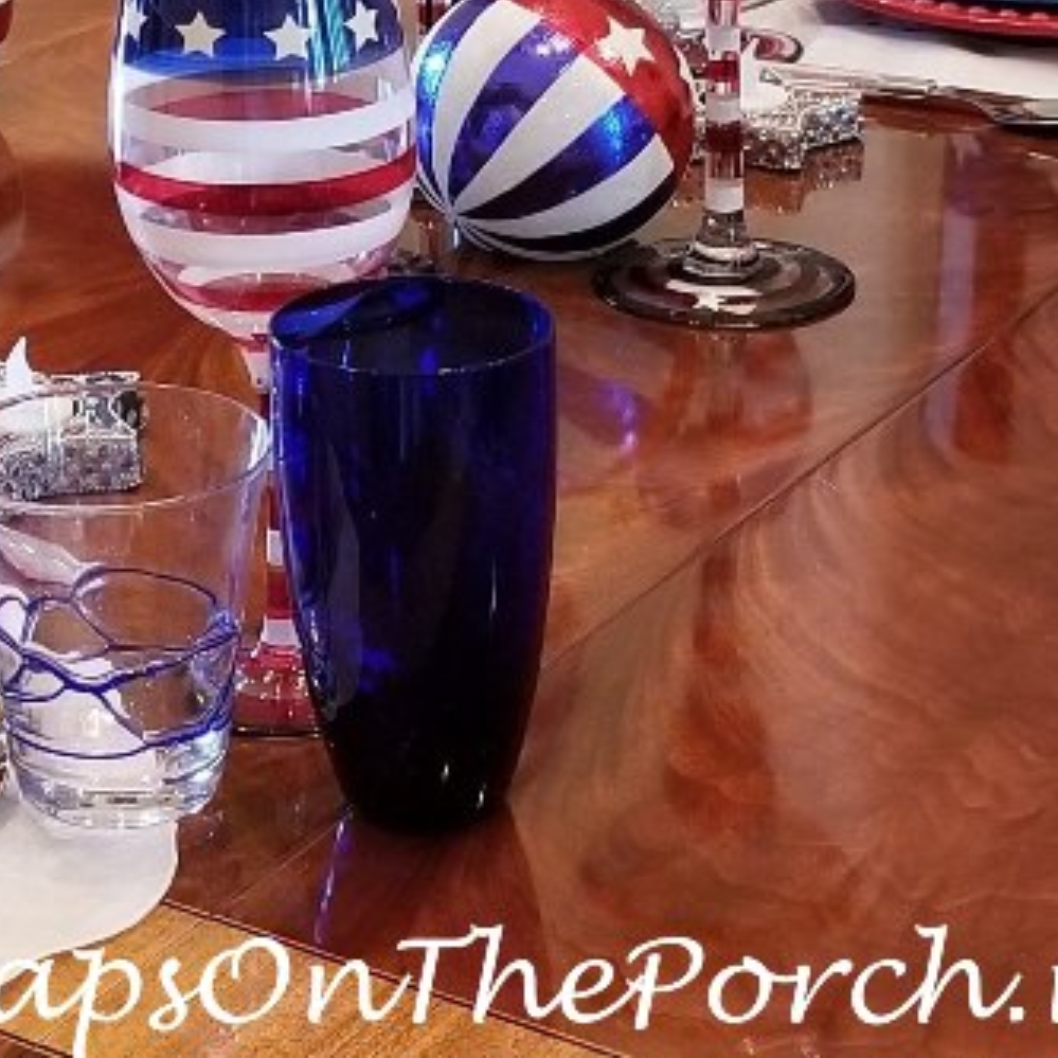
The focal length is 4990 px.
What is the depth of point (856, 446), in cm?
169.5
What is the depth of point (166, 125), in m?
1.530
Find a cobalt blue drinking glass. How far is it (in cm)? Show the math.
Pixel: (417, 535)
Edges: (411, 281), (424, 827)
Size in the image = √((424 - 411)² + (827 - 281)²) = 546 px
True size ≈ 15.7 cm
Distance = focal length · true size / size in the image = 4990 · 15.7 / 546 = 143.5 cm
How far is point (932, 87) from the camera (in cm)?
207.5
